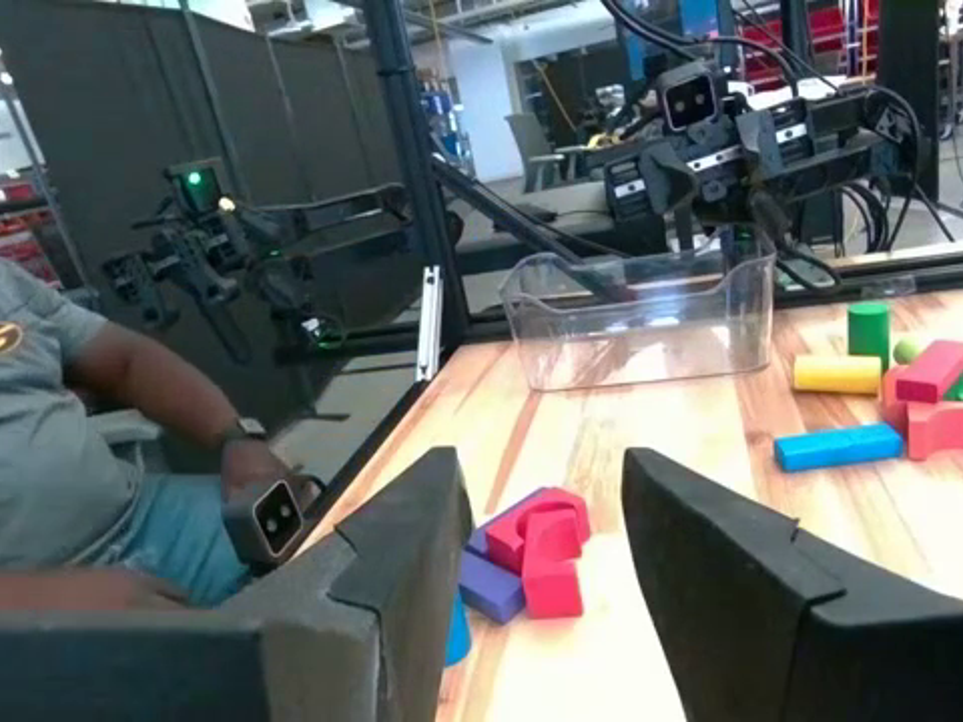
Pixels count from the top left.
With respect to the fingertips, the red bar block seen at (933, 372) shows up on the right side of the frame.
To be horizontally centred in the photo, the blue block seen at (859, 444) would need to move left.
